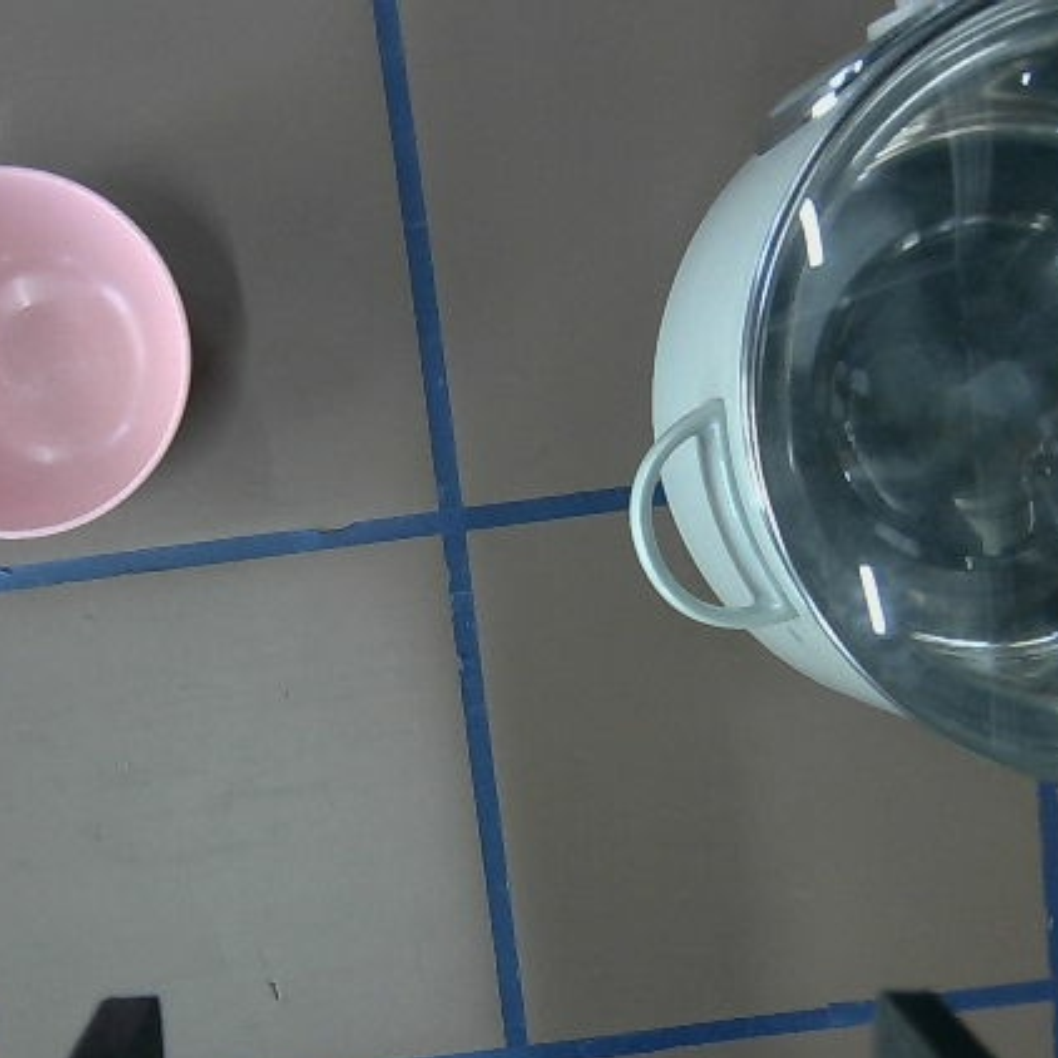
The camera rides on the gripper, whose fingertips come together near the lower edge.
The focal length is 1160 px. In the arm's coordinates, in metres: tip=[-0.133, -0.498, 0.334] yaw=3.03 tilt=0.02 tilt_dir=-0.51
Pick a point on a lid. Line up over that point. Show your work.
Lid: pixel (984, 369)
Going straight down, the gripper lands at: (462, 662)
Offset right in the picture ~ 0.191 m
Offset up in the picture ~ 0.115 m
Picture right, in the arm's axes = (cos(yaw), sin(yaw)) = (cos(3.03), sin(3.03)) = (-0.994, 0.111)
Picture up, in the arm's axes = (-sin(yaw), cos(yaw)) = (-0.111, -0.994)
Move = offset right * picture right + offset up * picture up = 0.191 * (-0.994, 0.111) + 0.115 * (-0.111, -0.994) = (-0.203, -0.093) m
New position = tip + move = (-0.133, -0.498) + (-0.203, -0.093) = (-0.336, -0.591) m
Distance to move = sqrt((-0.203)**2 + (-0.093)**2) = 0.223 m
Lined up before moving (within 0.02 m)? 0.223 >= 0.02, so no
